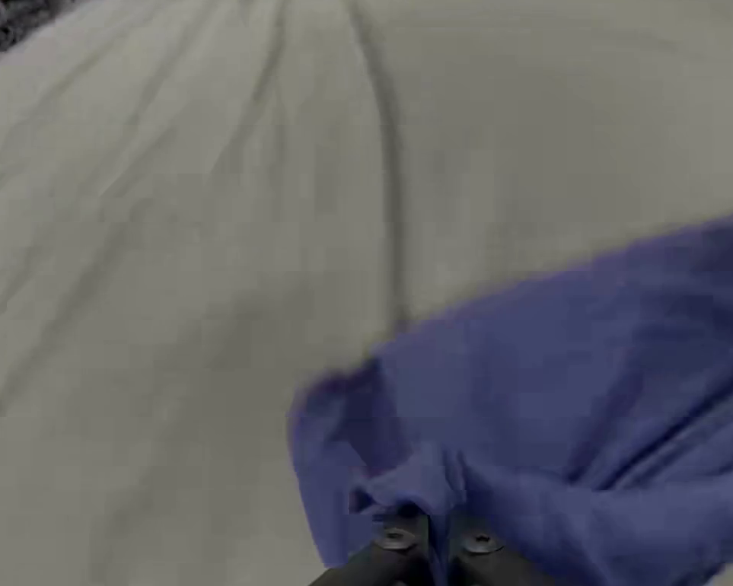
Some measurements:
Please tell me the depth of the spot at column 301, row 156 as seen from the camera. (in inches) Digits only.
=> 11.4
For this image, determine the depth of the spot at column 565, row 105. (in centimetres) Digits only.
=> 29.3
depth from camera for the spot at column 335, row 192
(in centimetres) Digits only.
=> 26.7
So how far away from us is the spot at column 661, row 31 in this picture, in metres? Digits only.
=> 0.364
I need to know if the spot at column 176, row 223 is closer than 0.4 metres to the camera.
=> yes
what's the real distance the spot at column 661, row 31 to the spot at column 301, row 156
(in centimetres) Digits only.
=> 43.9
